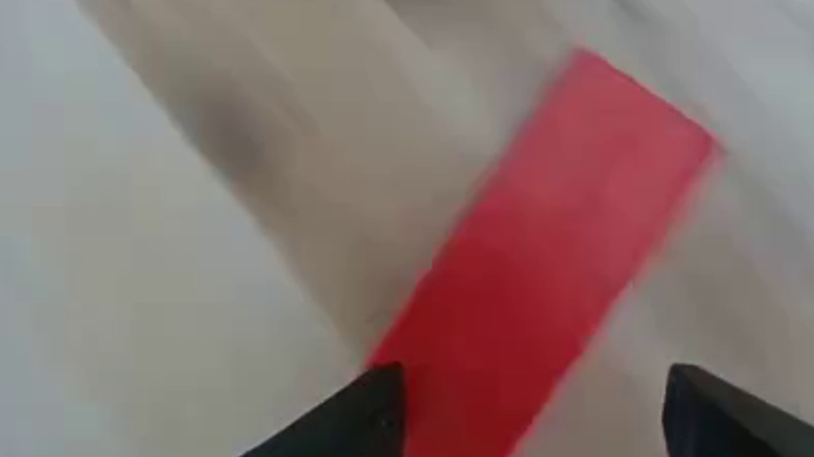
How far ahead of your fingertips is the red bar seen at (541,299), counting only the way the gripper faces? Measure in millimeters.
About 7 mm, forward only.
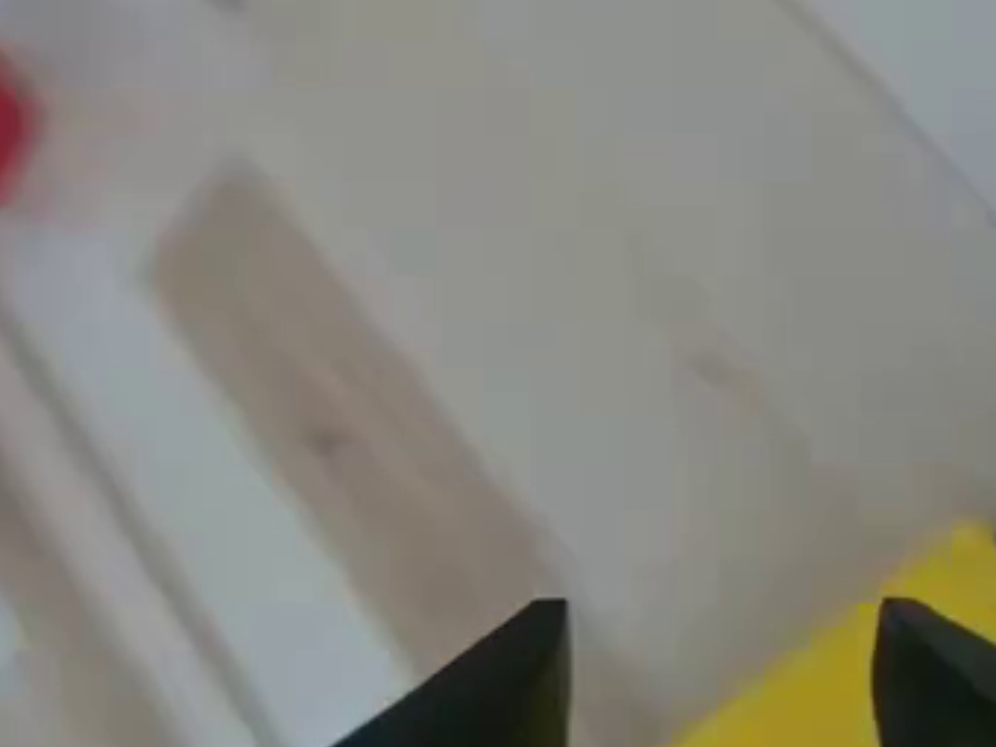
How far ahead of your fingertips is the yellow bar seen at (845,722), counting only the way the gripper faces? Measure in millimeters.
About 25 mm, forward only.
